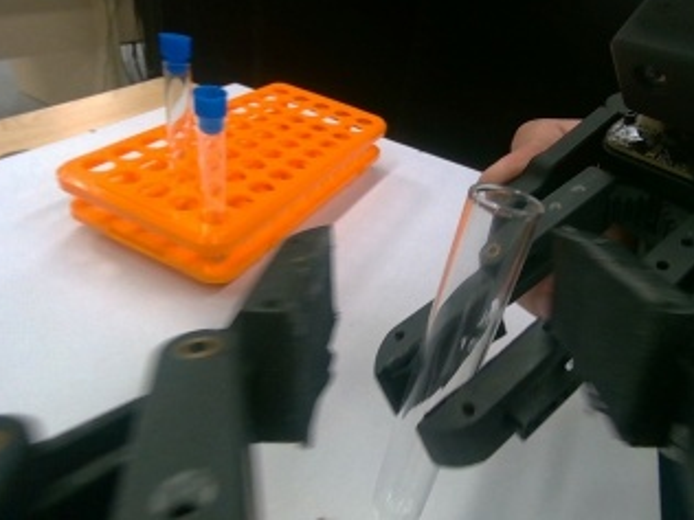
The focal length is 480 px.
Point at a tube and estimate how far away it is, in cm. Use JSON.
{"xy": [504, 211], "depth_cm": 9.4}
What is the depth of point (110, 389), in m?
0.234
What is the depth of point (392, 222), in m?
0.397
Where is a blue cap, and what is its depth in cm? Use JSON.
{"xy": [209, 95], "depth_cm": 22.9}
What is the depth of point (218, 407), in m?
0.058
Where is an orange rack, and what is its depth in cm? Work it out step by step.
Position in the image: (299, 141)
Edges: (107, 236), (383, 132)
Size in the image = sqrt((383 - 107)^2 + (236 - 132)^2) = 295 px
Physical size ≈ 23.5 cm
Distance from the camera = focal length * physical size / size in the image = 480 * 23.5 / 295 = 38.2 cm
